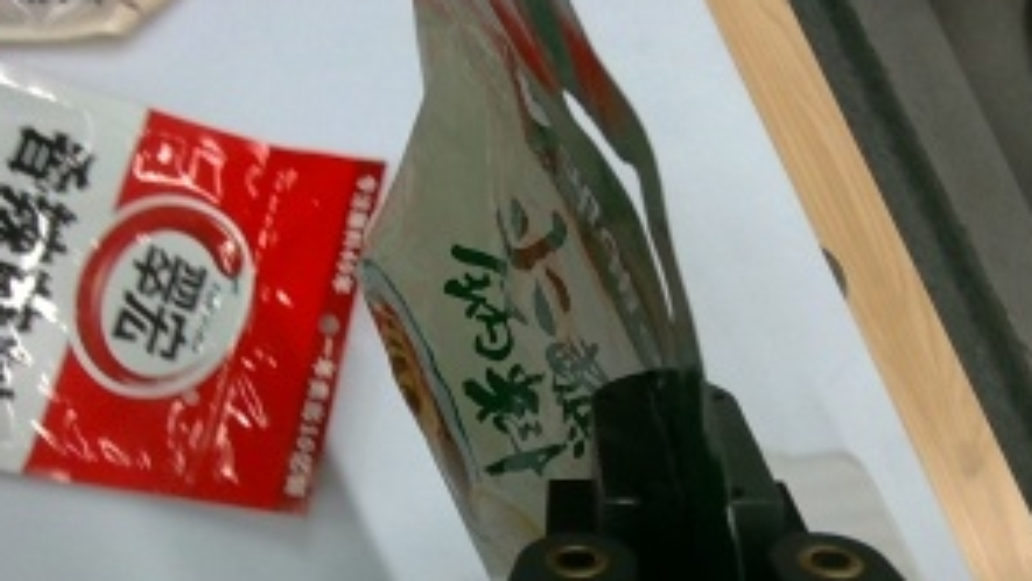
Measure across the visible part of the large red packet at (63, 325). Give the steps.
True span: about 15.3 cm
Endpoints: (31, 470), (114, 102)
Span in the image = sqrt((114 - 31)^2 + (470 - 102)^2) = 377 px
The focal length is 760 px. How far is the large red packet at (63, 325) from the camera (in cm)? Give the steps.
Depth = focal length * true span / span in the image = 760 * 15.3 / 377 = 30.8 cm
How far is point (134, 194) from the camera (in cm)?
30.8
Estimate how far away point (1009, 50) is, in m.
1.570
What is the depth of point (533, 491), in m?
0.163
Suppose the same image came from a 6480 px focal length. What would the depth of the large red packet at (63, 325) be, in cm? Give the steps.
Depth = focal length * true span / span in the image = 6480 * 15.3 / 377 = 263.0 cm
